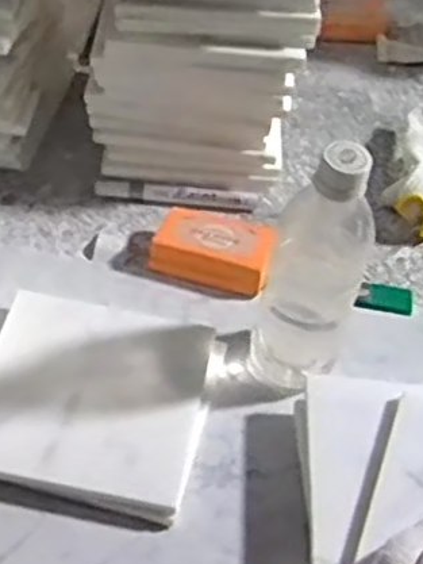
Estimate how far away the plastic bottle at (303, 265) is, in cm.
62.2
